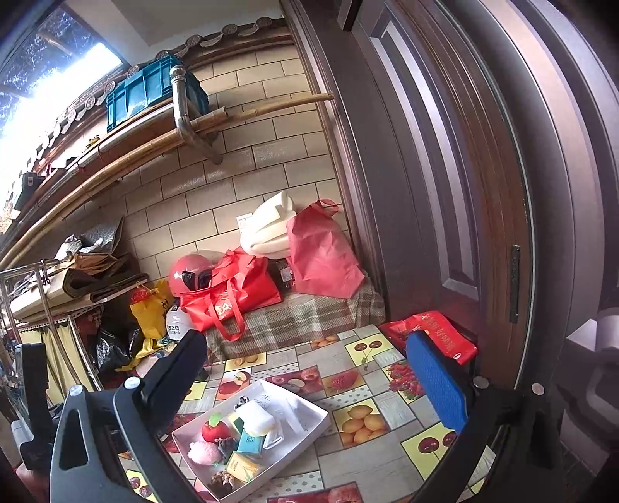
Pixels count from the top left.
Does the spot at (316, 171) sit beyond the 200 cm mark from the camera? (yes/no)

no

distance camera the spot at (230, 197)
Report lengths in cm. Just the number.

114.5

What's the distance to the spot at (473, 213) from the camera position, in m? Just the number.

0.519

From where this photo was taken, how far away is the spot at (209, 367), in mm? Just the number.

762

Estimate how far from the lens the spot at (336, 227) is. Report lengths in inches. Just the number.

39.0

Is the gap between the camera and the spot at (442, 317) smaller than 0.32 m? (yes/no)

no

